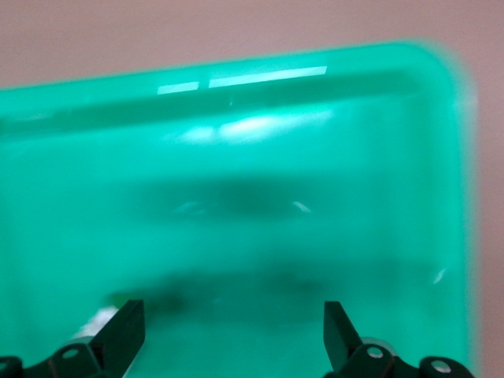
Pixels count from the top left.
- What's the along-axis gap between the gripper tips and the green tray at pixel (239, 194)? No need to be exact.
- about 4 cm
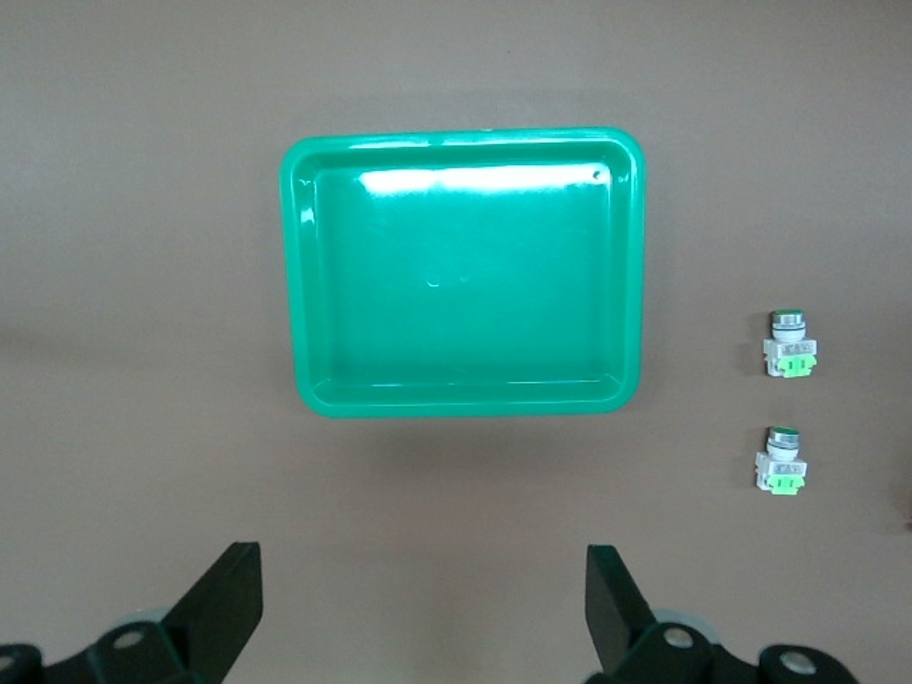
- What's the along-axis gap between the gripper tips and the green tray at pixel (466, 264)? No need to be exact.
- about 39 cm
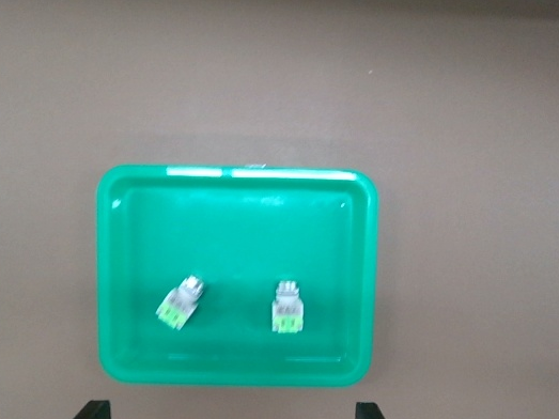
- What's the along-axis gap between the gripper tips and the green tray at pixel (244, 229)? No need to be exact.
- about 36 cm
